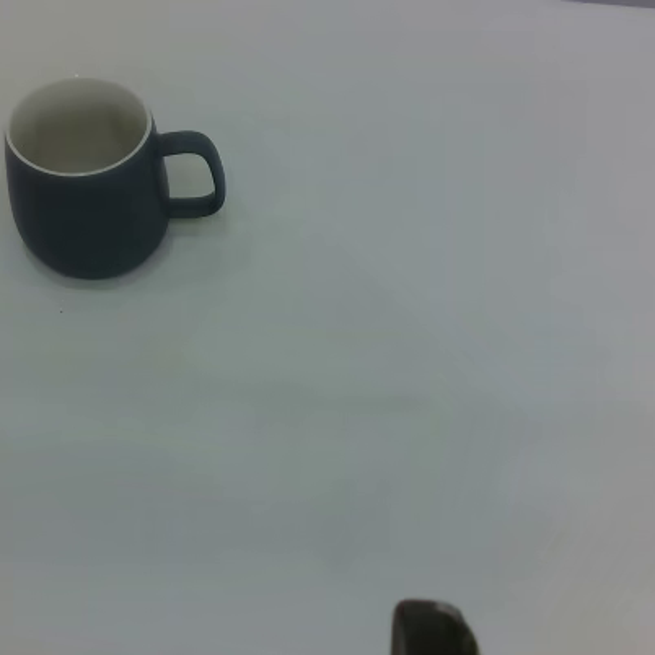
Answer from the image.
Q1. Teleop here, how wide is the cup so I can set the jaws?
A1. 101 millimeters

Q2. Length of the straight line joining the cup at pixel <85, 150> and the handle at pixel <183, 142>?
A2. 58 millimeters

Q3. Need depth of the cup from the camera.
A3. 588 millimeters

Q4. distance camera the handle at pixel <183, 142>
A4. 582 millimeters

